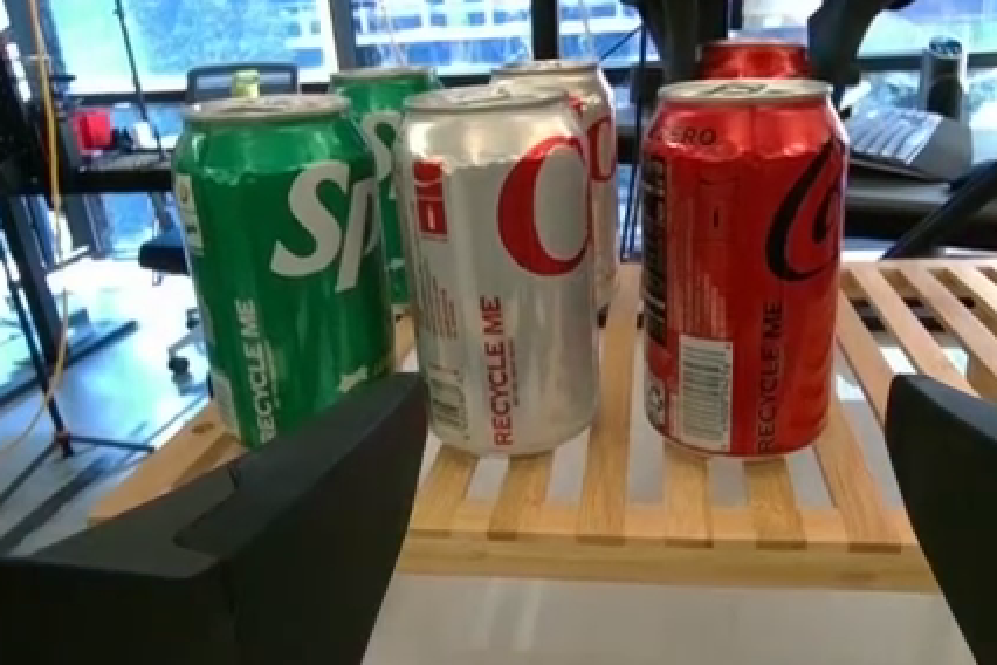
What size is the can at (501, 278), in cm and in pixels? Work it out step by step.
Real size ≈ 12.2 cm
Edges: (486, 91), (517, 455)
Apparent size = √((517 − 486)² + (455 − 91)²) = 365 px
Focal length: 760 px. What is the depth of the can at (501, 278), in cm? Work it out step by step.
Depth = focal length × real size / apparent size = 760 × 12.2 / 365 = 25.4 cm
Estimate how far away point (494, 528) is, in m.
0.237
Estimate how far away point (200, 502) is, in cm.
6.8
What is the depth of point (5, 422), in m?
2.495
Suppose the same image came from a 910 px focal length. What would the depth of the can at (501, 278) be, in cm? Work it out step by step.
Depth = focal length × real size / apparent size = 910 × 12.2 / 365 = 30.4 cm
